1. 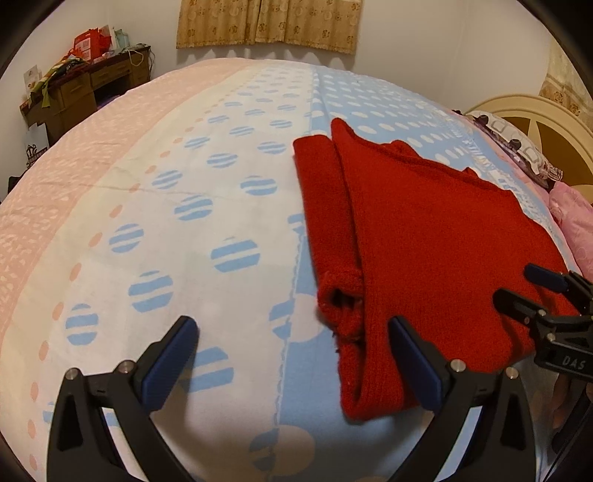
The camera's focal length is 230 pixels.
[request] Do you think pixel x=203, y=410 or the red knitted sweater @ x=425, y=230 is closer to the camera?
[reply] pixel x=203, y=410
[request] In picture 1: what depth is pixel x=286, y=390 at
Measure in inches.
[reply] 3.7 inches
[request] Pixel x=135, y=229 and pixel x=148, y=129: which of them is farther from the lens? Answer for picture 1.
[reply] pixel x=148, y=129
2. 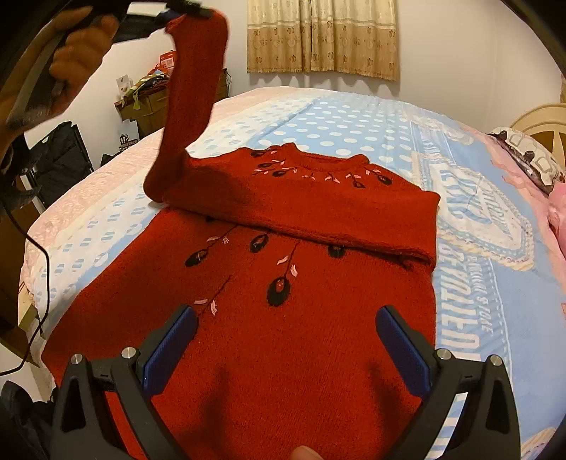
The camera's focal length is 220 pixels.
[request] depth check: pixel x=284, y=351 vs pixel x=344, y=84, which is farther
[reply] pixel x=344, y=84
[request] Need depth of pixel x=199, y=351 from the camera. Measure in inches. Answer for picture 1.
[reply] 4.0 inches
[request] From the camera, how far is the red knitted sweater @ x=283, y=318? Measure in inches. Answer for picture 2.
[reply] 6.5 inches
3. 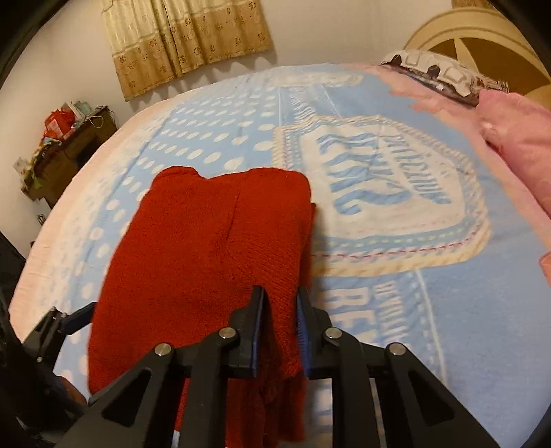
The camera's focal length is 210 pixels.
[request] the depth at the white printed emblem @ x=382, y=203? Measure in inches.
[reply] 8.2 inches
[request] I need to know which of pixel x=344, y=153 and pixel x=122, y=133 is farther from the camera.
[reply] pixel x=122, y=133
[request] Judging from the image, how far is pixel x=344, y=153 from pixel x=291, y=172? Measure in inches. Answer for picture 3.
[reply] 4.6 inches
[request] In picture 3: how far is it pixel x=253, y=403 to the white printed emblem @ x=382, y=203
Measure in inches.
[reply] 8.5 inches
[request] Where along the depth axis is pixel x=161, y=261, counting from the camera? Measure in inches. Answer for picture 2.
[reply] 8.6 inches
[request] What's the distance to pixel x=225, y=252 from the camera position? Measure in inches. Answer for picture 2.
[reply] 8.9 inches
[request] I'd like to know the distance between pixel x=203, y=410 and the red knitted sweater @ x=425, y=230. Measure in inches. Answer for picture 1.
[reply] 7.0 inches
